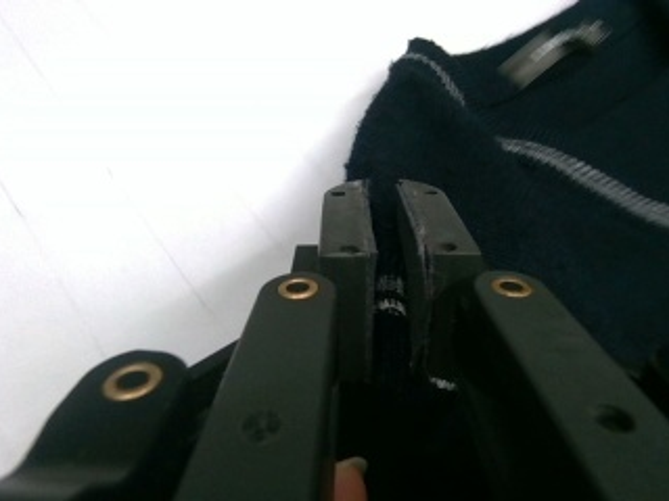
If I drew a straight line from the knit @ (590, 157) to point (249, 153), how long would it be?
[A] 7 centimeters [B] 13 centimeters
[B]
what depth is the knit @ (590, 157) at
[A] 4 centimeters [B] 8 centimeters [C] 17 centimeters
[C]
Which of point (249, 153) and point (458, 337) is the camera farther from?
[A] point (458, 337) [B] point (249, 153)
[B]
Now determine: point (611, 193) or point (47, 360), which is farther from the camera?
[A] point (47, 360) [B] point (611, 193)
[B]
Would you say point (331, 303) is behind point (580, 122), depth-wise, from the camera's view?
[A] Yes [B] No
[B]
